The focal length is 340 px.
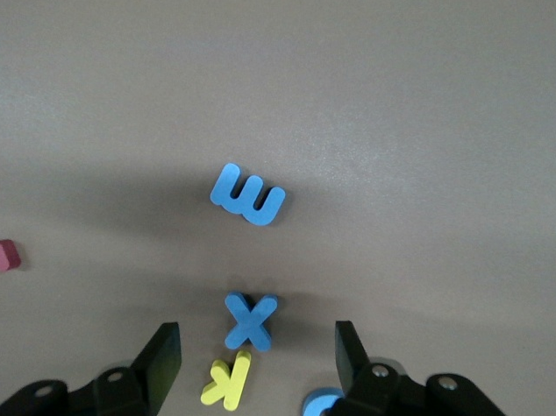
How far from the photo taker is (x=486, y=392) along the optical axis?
0.202m

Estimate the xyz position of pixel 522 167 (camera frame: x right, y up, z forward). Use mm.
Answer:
(139, 23, 191)

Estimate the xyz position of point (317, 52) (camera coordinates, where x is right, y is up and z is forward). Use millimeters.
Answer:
(22, 84, 184)

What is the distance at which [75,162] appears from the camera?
18.8cm

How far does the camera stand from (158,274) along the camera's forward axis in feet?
0.635

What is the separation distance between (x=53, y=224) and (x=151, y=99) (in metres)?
0.090

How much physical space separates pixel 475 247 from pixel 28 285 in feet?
0.848

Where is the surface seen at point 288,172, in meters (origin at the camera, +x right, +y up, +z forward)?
(0.006, 0.020, 0.190)

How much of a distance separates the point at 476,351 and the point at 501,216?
3.22 inches

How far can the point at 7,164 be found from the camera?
0.187 metres

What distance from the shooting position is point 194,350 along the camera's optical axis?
19.8 cm

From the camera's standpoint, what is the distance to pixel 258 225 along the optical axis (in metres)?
0.192

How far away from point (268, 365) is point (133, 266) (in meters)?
0.098

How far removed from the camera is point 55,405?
0.321 feet

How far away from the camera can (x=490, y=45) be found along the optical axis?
18.5 cm

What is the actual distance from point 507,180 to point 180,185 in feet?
0.608

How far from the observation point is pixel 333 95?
18.6 cm

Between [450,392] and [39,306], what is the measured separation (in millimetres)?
212
